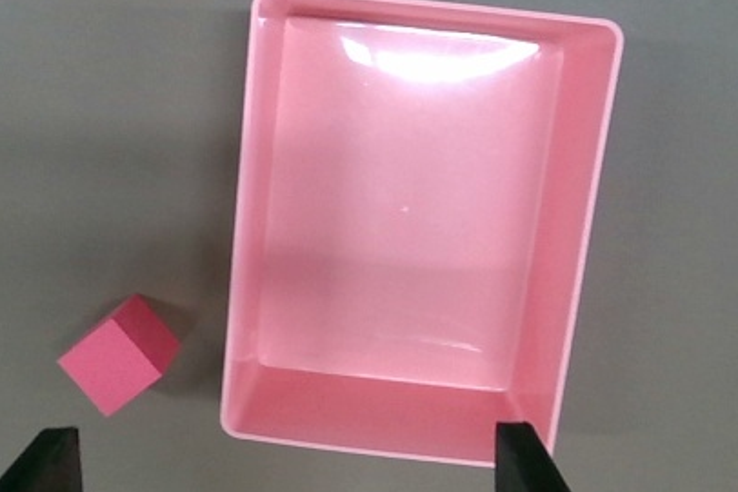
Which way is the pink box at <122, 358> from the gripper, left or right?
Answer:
left
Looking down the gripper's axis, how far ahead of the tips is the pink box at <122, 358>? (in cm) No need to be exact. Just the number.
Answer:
37
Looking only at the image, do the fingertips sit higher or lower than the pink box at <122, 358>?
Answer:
lower
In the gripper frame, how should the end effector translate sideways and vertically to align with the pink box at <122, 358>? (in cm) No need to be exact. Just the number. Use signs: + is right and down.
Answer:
[-15, 12]
